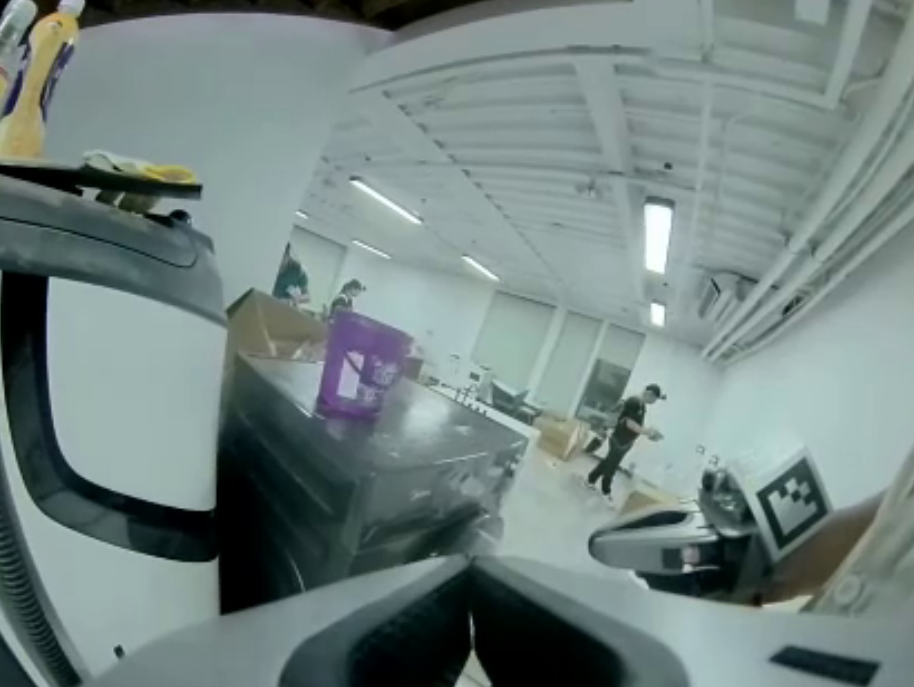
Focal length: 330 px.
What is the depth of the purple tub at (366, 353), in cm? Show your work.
Real size ≈ 14.0 cm
Edge pixels: (326, 356), (396, 379)
Size in pixels = √((396 - 326)² + (379 - 356)²) = 74 px
Depth = focal length · real size / size in pixels = 330 · 14.0 / 74 = 62.4 cm
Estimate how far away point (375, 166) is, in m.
3.614
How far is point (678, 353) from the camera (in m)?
4.506
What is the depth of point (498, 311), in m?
5.061
